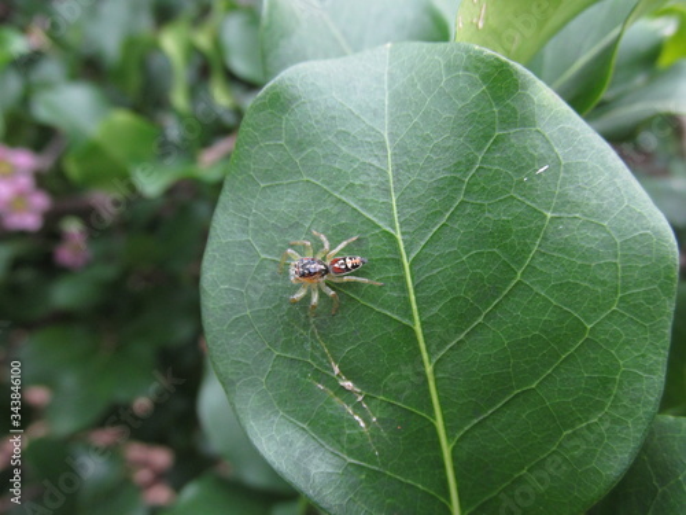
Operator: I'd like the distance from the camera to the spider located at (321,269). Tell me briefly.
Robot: Roughly 0.093m.
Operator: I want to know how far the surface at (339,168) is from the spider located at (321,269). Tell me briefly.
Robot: Best guess: 0.014m.
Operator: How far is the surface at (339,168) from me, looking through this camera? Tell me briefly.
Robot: Somewhere near 0.083m.
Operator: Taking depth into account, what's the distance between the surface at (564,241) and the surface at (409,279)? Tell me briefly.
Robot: Estimated: 0.015m.
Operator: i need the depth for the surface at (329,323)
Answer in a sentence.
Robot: The depth is 0.085m.
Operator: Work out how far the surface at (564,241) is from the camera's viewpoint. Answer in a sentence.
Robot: The surface at (564,241) sits about 0.080m away.
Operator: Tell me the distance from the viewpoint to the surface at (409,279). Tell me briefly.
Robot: Approximately 0.082m.
